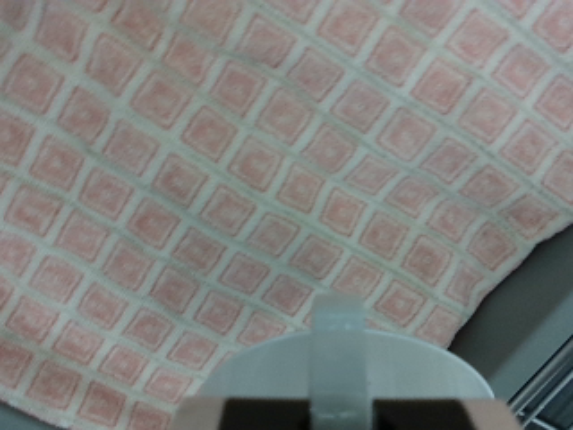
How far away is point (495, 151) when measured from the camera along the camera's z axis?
0.728 ft

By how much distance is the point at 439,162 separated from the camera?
0.225 m

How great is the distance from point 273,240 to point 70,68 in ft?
0.336

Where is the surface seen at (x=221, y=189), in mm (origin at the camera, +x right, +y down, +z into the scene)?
(-30, -10, 219)

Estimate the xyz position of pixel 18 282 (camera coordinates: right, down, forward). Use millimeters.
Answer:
(-119, 29, 236)

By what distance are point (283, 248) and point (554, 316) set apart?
0.374 ft

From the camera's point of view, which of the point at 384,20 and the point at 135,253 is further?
the point at 135,253

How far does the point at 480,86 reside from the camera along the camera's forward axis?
0.213 metres

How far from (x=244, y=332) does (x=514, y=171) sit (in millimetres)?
135

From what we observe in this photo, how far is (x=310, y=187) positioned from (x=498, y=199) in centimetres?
8.0

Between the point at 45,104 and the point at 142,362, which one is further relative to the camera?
the point at 142,362

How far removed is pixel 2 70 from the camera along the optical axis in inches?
8.09

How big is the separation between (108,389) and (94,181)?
0.318 feet

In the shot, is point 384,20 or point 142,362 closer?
point 384,20

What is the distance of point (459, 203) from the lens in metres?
0.235

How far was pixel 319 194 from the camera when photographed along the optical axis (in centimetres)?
22.9

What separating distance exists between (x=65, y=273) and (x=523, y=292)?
0.651 feet

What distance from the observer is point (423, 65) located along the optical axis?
21.1cm

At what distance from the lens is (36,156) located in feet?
0.715

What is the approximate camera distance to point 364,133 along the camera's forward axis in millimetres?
219

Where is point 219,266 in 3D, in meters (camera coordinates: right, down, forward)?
(-0.033, 0.022, 0.233)
